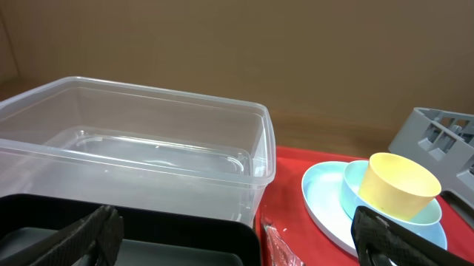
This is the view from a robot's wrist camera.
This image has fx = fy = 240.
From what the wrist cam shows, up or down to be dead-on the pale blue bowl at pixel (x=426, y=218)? down
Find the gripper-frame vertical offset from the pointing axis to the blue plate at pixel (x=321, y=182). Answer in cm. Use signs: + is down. +16.8
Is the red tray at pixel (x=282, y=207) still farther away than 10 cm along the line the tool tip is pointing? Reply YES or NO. YES
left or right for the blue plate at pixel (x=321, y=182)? right
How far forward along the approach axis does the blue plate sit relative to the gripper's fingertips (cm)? 24.1
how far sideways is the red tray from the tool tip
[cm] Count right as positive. +6.2
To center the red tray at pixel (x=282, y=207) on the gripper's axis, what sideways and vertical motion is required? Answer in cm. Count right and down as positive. [+6.2, +16.7]
